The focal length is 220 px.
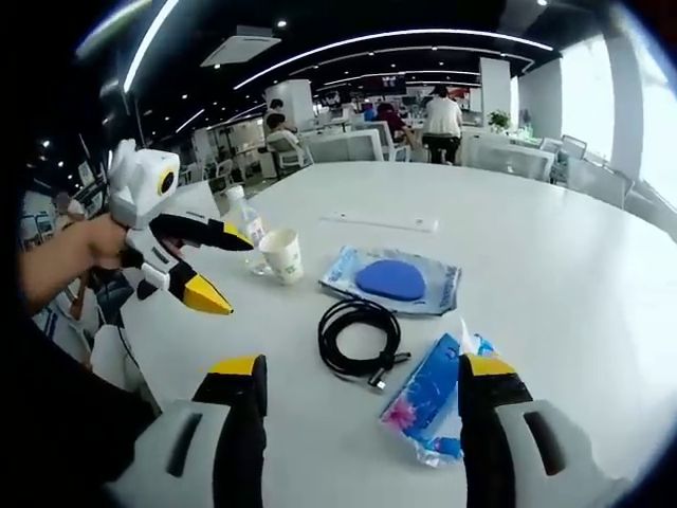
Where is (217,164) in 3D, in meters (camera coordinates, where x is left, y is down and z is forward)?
(2.914, -1.948, 3.705)

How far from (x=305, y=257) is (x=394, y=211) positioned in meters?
0.268

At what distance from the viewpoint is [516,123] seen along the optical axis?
314.8cm

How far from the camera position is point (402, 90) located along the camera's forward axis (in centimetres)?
248.5

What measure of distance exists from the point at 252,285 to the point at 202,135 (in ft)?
18.672

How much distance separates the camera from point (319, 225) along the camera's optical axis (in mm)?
563

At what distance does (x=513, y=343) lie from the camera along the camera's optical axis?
238mm

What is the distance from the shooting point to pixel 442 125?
6.712 ft

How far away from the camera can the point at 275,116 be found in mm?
2467

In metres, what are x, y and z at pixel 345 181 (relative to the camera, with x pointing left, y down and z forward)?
(0.048, -0.297, 0.835)

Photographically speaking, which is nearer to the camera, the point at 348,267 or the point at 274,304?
the point at 274,304

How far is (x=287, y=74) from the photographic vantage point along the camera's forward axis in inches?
153.59

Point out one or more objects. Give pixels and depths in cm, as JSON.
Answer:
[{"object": "plastic bottle", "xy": [244, 219], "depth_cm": 36.7}]

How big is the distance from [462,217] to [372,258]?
0.281m

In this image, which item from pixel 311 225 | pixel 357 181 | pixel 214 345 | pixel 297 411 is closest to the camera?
pixel 297 411

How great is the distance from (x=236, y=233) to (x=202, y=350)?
0.730ft

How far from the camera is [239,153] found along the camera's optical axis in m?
3.951

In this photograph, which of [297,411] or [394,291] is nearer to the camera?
[297,411]
